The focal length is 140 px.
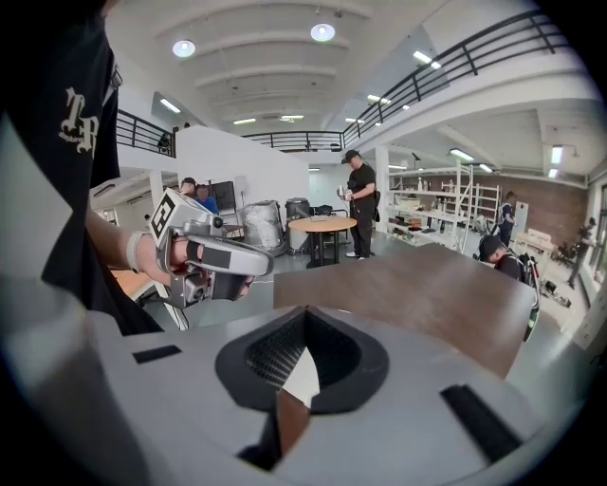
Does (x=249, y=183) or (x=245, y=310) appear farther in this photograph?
(x=249, y=183)

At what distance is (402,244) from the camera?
301.7cm

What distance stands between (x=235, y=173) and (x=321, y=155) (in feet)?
10.520

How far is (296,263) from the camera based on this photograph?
8.227 ft

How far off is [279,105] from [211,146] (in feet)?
14.747

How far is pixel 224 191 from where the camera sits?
3338 mm

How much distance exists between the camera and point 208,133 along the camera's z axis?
9.744 feet

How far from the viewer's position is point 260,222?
247.1 cm

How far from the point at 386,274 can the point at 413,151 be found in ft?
16.708

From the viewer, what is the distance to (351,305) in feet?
1.565

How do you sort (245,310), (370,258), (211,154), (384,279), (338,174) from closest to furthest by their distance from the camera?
1. (384,279)
2. (370,258)
3. (245,310)
4. (211,154)
5. (338,174)

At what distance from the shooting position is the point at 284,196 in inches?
156.95

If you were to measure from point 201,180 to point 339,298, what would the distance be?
4.457 metres

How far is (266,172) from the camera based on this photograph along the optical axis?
368.9cm

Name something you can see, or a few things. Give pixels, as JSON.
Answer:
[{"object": "white page", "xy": [304, 375]}]

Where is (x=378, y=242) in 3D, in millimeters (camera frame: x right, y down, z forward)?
(1786, 138, 3265)

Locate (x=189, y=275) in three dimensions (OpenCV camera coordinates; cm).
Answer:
(-15.5, 5.2, 15.5)

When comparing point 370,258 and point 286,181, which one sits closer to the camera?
point 370,258
